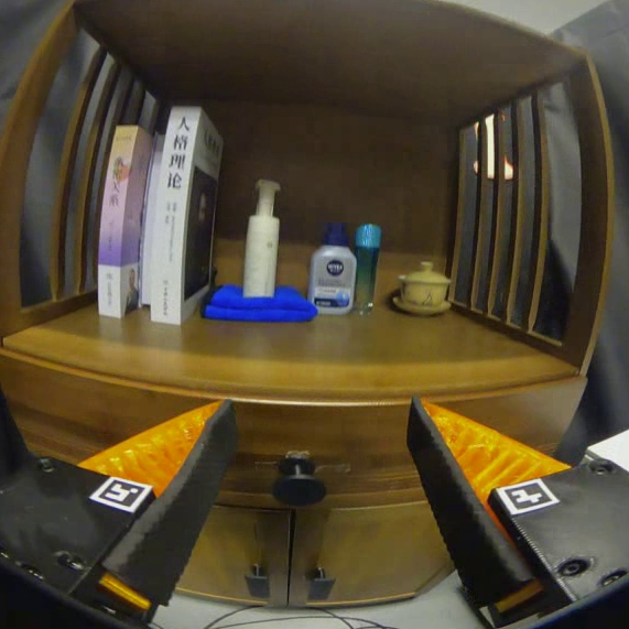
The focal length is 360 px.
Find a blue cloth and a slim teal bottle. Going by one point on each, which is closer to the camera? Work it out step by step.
Blue cloth: pixel (282, 307), depth ≈ 42.8 cm
Slim teal bottle: pixel (370, 234), depth ≈ 50.4 cm
Comparison: 42.8 < 50.4
Closer to the camera: blue cloth
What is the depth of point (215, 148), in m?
0.462
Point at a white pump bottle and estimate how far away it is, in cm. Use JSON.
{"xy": [262, 228], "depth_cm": 47.5}
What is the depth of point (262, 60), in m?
0.398
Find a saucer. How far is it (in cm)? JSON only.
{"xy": [404, 305], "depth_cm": 52.7}
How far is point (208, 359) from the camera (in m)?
0.275
